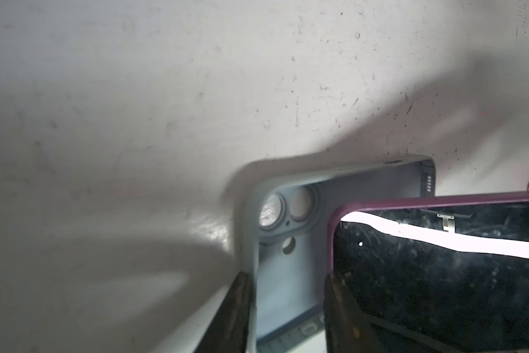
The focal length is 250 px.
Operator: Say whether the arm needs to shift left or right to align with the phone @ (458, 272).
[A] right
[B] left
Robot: A
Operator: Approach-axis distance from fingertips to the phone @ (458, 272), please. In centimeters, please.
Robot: 1.1cm
